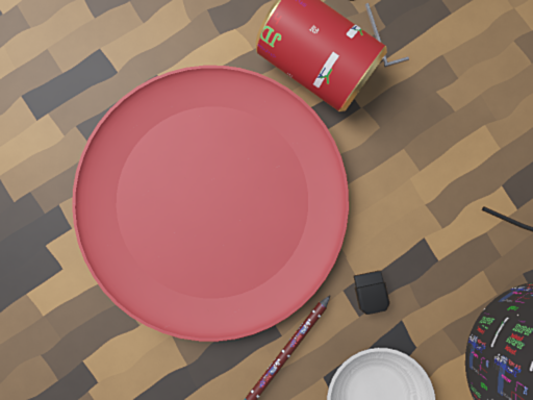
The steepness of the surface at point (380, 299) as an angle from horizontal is 1 degree.
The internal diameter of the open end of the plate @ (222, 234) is 27 cm.
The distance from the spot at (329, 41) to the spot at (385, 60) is 10 cm.
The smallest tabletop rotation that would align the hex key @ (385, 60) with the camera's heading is 18 degrees.
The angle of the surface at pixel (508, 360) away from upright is 2 degrees.
